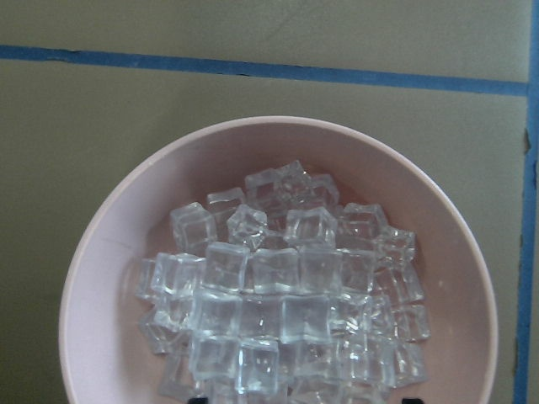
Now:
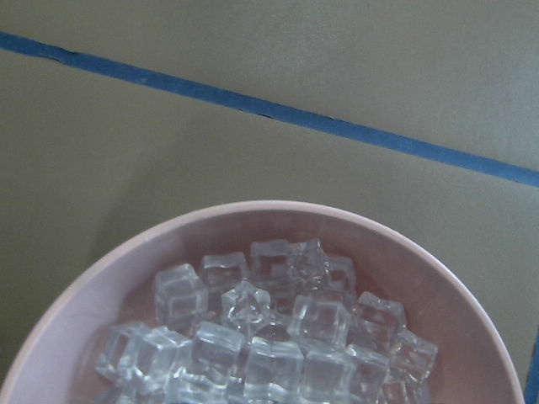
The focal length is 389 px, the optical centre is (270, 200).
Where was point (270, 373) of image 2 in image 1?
[275, 274]
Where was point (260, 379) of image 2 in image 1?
[267, 280]
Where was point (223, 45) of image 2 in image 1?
[197, 21]
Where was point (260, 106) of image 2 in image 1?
[237, 67]
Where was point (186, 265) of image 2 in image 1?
[195, 203]
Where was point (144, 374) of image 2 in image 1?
[172, 289]
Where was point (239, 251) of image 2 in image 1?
[237, 186]
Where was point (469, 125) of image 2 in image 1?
[425, 50]
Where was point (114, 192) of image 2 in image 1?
[127, 161]
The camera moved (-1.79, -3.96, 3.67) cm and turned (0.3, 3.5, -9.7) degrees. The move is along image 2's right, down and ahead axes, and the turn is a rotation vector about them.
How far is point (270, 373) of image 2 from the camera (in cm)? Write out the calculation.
In image 1: (275, 274)
Lens distortion: small
Corrected for the turn = (275, 274) rotated by (-0.3, -3.5, 9.7) degrees = (239, 274)
Shift in y = 274 − 373 = -99 px
Pixels from centre = 274 − 200 = 74 px
Depth = (focal length × move down − pixels from centre × move ahead) ÷ shift = (389 × (-3.96) − 74 × 3.67) ÷ (-99) = (-1540.44 − 271.58) ÷ (-99) = -1812.02 ÷ (-99) = 18.3 cm
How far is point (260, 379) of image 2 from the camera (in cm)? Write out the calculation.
In image 1: (267, 280)
Lens distortion: small
Corrected for the turn = (267, 280) rotated by (-0.3, -3.5, 9.7) degrees = (230, 279)
Shift in y = 279 − 379 = -100 px
Pixels from centre = 279 − 200 = 79 px
Depth = (focal length × move down − pixels from centre × move ahead) ÷ shift = (389 × (-3.96) − 79 × 3.67) ÷ (-100) = (-1540.44 − 289.93) ÷ (-100) = -1830.37 ÷ (-100) = 18.3 cm
